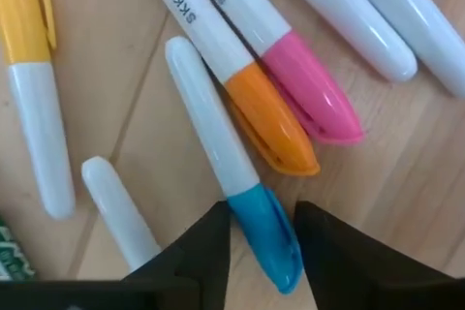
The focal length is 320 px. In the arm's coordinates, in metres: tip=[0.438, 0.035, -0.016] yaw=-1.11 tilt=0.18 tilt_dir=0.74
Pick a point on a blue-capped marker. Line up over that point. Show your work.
Blue-capped marker: pixel (232, 187)
Going straight down, the gripper lands at: (263, 210)
Offset right in the image ≈ -0.010 m
Offset up in the image ≈ 0.012 m
Image right, in the arm's axes = (cos(yaw), sin(yaw)) = (cos(-1.11), sin(-1.11)) = (0.445, -0.896)
Image up, in the arm's axes = (-sin(yaw), cos(yaw)) = (0.896, 0.445)
Move = offset right · image right + offset up · image up = -0.010 · (0.445, -0.896) + 0.012 · (0.896, 0.445) = (0.006, 0.014) m
Target = tip + move = (0.438, 0.035) + (0.006, 0.014) = (0.444, 0.049) m
Distance to move = √(0.006² + 0.014²) = 0.015 m
Lined up before the move (within 0.02 m)? 0.015 < 0.02, so yes
